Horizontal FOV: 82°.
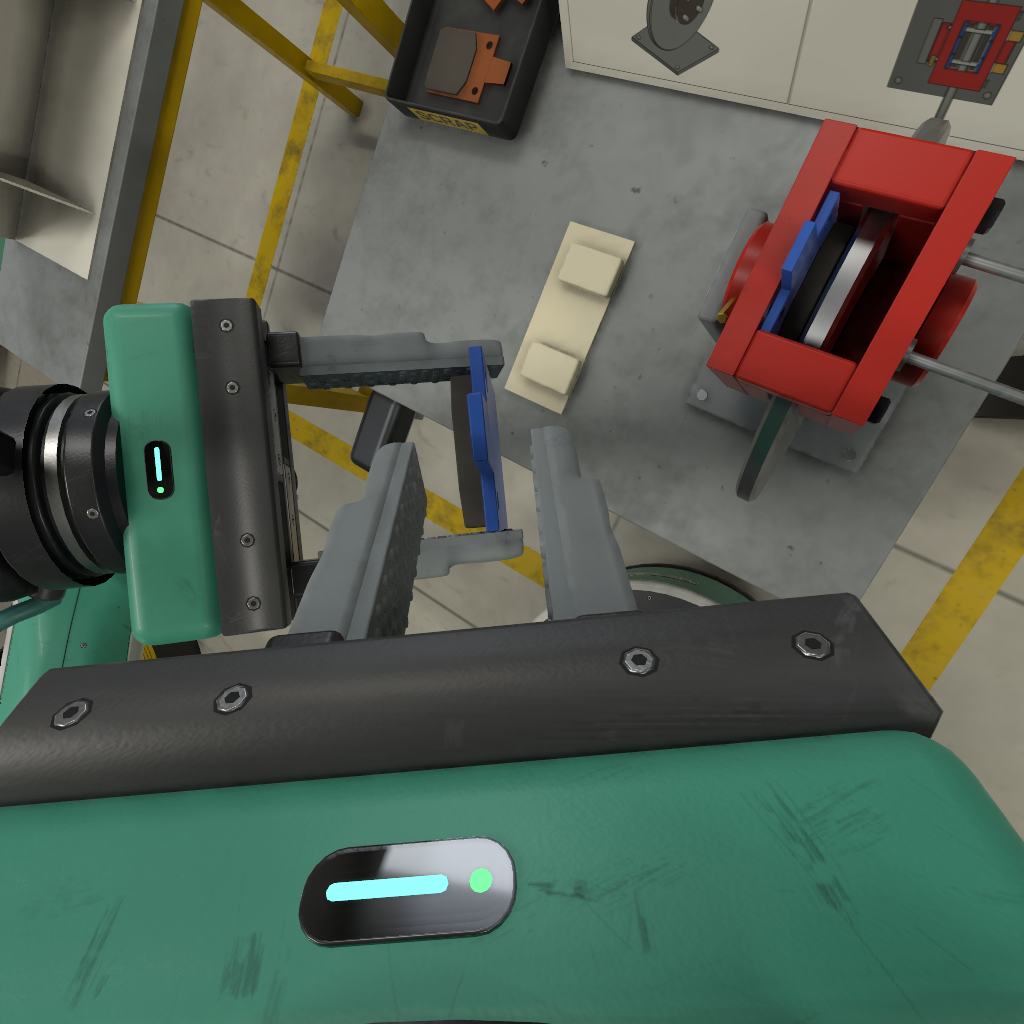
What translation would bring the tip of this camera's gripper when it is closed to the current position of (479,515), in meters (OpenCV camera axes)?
(-0.002, 0.014, 0.056)

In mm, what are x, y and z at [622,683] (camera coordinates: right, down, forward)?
(13, 20, 69)

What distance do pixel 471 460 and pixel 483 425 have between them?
44 millimetres

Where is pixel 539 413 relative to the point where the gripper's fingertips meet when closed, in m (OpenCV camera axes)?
(0.037, -0.087, 0.434)

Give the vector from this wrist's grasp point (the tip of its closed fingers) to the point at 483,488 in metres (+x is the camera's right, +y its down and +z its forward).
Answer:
(0.000, 0.005, 0.031)

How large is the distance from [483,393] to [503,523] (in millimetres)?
54

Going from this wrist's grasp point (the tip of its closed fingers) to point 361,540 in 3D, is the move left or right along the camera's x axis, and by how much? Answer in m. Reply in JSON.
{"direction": "left", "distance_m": 0.021}

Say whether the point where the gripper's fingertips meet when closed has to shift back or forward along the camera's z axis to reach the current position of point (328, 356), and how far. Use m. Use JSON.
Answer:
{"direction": "forward", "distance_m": 0.048}

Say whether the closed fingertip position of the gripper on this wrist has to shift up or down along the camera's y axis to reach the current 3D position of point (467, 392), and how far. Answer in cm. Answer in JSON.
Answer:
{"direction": "up", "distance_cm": 3.2}

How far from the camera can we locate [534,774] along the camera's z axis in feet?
0.199

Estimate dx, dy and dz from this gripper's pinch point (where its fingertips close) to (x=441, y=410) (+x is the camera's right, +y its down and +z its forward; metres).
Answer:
(-0.068, -0.099, 0.485)

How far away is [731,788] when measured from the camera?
0.186 feet

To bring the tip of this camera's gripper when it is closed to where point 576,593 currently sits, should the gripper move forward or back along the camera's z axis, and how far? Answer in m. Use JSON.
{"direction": "back", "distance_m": 0.063}

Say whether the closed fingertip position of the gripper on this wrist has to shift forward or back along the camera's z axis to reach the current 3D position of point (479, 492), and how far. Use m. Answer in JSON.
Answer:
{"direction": "forward", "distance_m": 0.052}

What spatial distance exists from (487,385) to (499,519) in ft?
0.158

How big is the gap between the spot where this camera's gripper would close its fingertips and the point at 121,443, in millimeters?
117

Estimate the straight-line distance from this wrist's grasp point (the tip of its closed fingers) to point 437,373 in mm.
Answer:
75

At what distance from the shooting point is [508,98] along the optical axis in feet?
1.811

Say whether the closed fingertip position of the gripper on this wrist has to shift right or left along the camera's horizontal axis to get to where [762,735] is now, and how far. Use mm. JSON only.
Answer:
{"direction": "right", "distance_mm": 36}

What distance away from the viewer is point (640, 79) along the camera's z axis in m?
0.525
